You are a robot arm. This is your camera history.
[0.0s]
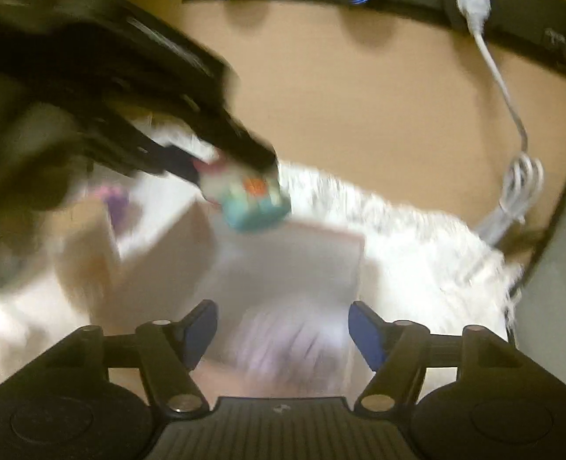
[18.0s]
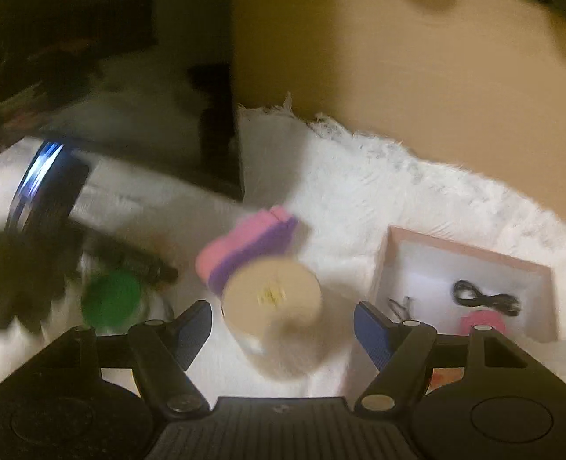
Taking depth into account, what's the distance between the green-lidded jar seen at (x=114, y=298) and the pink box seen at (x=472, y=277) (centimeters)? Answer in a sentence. My estimate is 36.0 centimeters.
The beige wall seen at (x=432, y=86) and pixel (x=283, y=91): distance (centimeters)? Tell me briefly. Looks like 17.9 centimeters.
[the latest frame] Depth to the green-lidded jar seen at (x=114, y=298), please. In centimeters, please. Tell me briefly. About 26.1 centimeters from the camera.
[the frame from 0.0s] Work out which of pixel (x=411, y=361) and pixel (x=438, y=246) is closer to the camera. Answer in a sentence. Pixel (x=411, y=361) is closer.
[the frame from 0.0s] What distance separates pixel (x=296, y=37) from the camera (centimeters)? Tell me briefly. Close to 32.5 centimeters.
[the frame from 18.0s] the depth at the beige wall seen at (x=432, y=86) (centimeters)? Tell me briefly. Maybe 28.5 centimeters.
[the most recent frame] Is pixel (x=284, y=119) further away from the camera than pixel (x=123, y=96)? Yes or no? Yes
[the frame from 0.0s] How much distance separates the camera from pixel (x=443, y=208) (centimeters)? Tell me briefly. Estimated at 35.5 centimeters.
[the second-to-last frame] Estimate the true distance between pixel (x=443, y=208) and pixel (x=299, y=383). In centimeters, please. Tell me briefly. About 25.5 centimeters.
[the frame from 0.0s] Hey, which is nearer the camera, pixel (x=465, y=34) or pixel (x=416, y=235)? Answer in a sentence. I'd say pixel (x=465, y=34).
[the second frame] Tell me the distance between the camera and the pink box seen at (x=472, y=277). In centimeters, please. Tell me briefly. 30.8 centimeters, roughly.
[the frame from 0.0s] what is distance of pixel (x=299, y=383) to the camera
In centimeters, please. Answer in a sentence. It's about 25.2 centimeters away.
